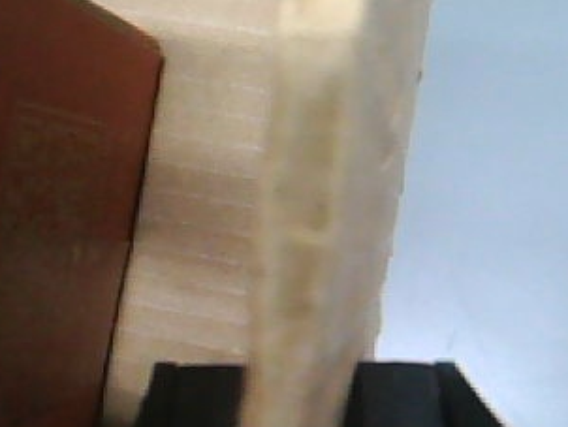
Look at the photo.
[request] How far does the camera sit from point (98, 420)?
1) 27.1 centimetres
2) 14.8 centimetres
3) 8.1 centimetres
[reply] 1
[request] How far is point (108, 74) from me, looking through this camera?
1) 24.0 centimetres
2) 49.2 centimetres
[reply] 1
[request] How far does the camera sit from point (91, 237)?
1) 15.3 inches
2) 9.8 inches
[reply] 2
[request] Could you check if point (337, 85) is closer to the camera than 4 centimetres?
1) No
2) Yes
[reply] 1
